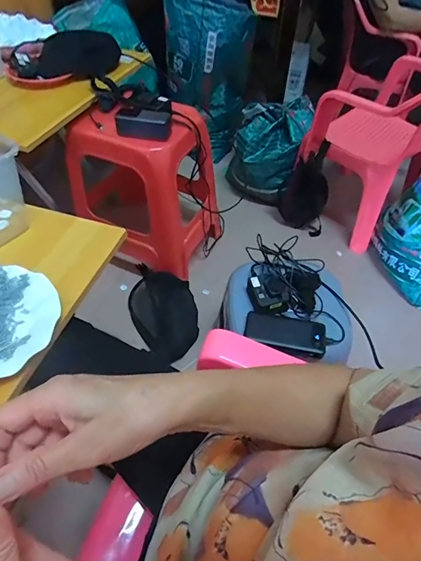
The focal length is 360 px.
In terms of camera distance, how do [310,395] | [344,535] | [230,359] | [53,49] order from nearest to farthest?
[344,535]
[310,395]
[230,359]
[53,49]

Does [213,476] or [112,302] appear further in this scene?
[112,302]

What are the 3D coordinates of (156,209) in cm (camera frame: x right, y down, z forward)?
(-14.4, -18.8, 95.6)

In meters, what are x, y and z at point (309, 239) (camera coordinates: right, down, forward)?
(0.359, -0.147, 1.309)

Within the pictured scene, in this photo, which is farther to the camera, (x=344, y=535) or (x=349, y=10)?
(x=349, y=10)

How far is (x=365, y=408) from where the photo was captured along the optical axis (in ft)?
0.965

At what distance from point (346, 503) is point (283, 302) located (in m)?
0.507

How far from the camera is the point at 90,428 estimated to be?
227 millimetres

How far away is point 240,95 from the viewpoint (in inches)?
56.46

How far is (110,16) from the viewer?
126.7 cm

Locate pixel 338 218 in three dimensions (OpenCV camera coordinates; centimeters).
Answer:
(46.9, -22.6, 132.5)

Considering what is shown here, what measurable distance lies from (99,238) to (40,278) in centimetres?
12.2

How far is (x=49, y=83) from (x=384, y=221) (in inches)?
39.87

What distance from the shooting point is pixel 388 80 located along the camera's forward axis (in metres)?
1.293

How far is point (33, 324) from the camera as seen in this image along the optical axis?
49.6 centimetres

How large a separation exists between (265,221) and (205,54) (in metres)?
0.584

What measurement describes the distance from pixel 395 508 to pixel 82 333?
1.483ft

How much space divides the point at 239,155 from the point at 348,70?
62.4 centimetres

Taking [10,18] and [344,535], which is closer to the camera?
[344,535]

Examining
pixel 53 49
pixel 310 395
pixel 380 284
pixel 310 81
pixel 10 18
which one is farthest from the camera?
pixel 310 81

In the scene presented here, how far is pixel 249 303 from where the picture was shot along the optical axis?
0.765 meters

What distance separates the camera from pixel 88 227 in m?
0.619

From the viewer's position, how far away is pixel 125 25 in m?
1.284
